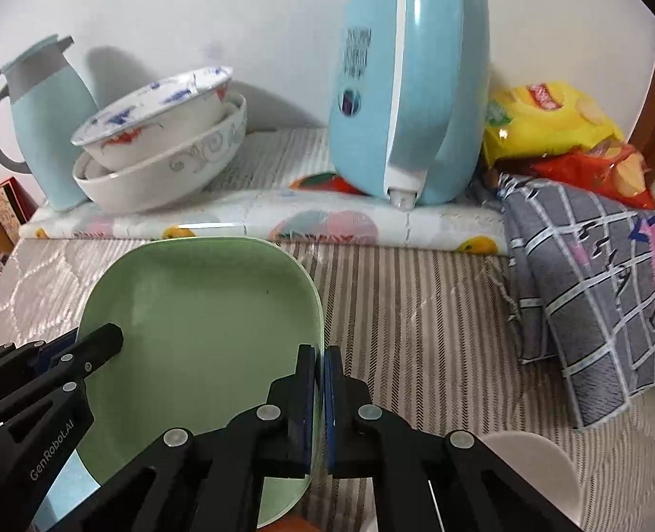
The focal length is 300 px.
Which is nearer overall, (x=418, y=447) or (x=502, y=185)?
(x=418, y=447)

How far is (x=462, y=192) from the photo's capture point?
0.259 metres

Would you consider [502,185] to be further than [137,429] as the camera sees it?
Yes

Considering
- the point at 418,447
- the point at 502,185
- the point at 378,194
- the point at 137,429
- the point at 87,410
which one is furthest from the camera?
the point at 378,194

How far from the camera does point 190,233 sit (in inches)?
8.91

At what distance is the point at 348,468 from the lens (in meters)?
0.061

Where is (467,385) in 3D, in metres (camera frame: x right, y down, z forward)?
(0.093, 0.078, 0.168)

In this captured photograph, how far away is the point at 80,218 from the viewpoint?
0.246m

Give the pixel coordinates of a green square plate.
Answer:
(207, 336)

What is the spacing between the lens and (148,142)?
0.191 m

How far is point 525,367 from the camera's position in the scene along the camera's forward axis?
171mm

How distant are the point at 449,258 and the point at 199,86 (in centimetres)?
32.9

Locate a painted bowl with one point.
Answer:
(159,110)

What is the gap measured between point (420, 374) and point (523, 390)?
8.1 cm

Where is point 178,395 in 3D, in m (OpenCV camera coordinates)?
(-0.082, 0.070, 0.136)

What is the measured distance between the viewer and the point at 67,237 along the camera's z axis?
0.247 m

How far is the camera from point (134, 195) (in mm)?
206

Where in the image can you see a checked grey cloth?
(601,297)

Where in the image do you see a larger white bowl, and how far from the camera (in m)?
(159, 163), 0.189 m

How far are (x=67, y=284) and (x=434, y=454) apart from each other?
13.50 inches

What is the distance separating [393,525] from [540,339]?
184 mm
